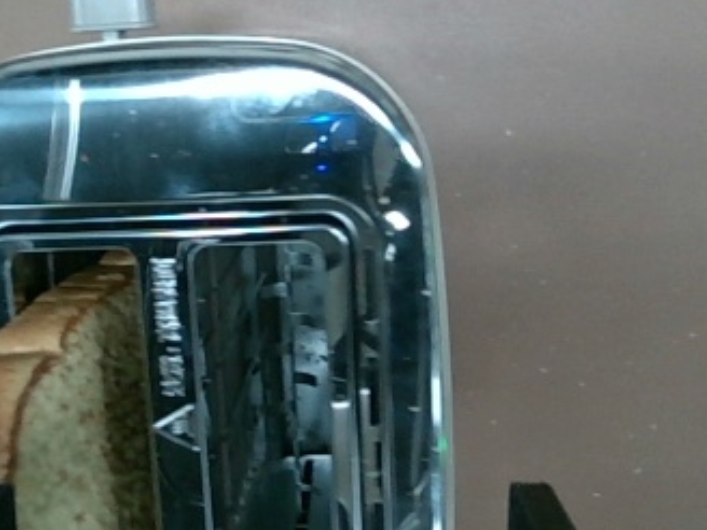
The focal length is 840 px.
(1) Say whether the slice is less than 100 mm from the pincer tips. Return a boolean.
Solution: true
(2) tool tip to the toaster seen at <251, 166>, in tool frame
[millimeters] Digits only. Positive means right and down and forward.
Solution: (-8, -62, 66)
